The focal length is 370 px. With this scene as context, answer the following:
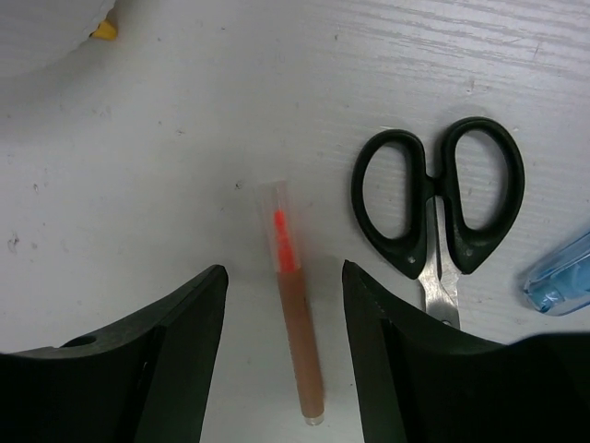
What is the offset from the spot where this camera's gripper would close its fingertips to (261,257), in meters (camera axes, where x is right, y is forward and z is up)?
(-0.011, 0.016, 0.004)

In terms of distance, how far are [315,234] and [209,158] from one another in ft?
0.185

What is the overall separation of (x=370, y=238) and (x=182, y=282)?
91mm

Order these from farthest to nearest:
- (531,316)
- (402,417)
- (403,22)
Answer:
1. (531,316)
2. (403,22)
3. (402,417)

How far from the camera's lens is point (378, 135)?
0.139 meters

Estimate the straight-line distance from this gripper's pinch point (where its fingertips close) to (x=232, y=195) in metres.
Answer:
0.041

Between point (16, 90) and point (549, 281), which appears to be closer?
point (549, 281)

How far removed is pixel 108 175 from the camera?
0.548 ft

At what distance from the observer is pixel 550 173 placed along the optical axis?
0.138 meters

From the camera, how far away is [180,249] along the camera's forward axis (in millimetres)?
171

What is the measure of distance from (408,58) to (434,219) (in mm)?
62

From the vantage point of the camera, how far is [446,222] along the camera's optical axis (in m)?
0.144

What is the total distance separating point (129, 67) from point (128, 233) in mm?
74

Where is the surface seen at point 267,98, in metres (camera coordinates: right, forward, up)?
(-0.012, 0.147, 0.051)

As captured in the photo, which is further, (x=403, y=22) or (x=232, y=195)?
(x=232, y=195)

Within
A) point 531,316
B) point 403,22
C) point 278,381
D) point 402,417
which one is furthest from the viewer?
point 278,381

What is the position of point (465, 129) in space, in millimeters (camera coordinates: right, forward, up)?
(61, 132, 34)

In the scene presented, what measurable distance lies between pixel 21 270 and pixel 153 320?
149 millimetres

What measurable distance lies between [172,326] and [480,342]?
0.067 metres

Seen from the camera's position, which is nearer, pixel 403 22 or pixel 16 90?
pixel 403 22

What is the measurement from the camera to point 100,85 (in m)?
0.157

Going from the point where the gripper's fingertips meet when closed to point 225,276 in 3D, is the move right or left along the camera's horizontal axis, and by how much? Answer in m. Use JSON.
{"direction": "left", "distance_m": 0.024}

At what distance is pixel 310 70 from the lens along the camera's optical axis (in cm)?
14.2

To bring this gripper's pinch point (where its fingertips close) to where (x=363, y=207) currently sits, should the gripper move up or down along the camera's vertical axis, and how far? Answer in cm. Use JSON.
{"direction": "up", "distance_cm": 2.6}

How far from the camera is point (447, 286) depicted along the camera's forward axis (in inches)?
6.00

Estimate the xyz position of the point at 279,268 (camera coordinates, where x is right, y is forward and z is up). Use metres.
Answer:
(-0.008, 0.161, -0.019)

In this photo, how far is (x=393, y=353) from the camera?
0.227ft
